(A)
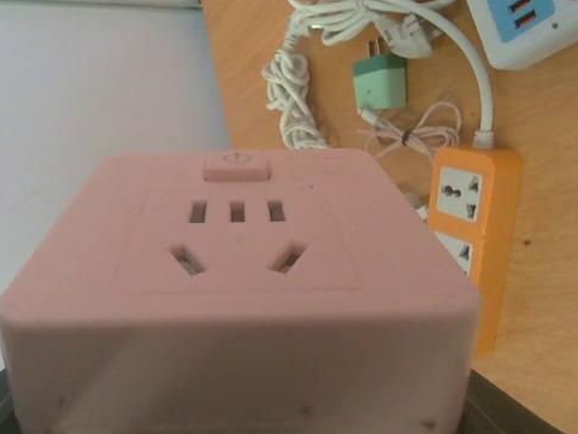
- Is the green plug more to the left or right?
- Right
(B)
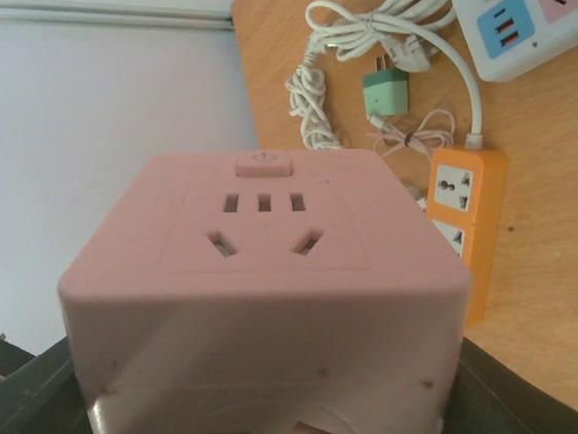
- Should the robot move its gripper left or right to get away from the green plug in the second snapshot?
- Left
